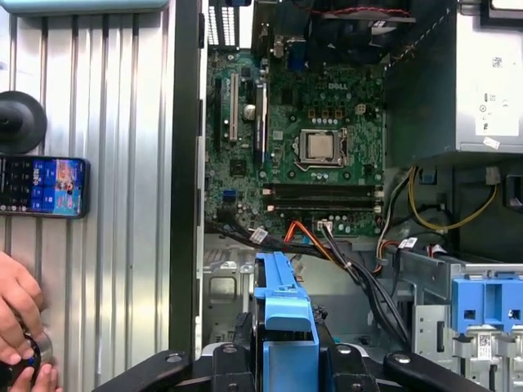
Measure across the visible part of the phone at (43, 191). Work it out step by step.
True size ~ 7.8 cm
Opposite edges: (42, 217), (45, 156)
Size in the image = sqrt((45 - 42)**2 + (217 - 156)**2) = 61 px
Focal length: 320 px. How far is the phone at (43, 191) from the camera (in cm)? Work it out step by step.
Distance = focal length * true size / size in the image = 320 * 7.8 / 61 = 40.9 cm
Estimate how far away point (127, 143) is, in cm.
43.3
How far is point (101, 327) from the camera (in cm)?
42.9
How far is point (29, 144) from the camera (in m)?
0.420
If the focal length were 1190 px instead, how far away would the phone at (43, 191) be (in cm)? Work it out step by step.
Distance = focal length * true size / size in the image = 1190 * 7.8 / 61 = 152.2 cm
